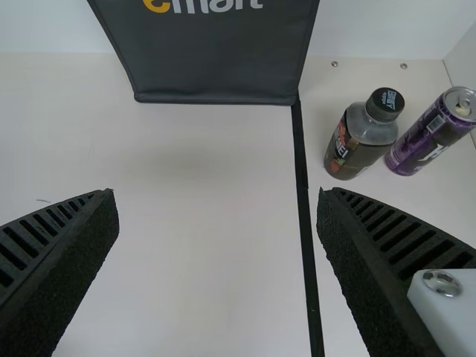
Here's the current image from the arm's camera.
> Measure the width of the bottle from the image. Reply in plain English.
The bottle: about 3.0 inches.
> Not the pixel distance, the real one: how far is the bottle at pixel (361, 134) from the purple can at pixel (435, 133)? Reply in plain English.
They're about 4.2 inches apart.
> the depth at the bottle? Reply in plain English.
About 14.7 inches from the camera.
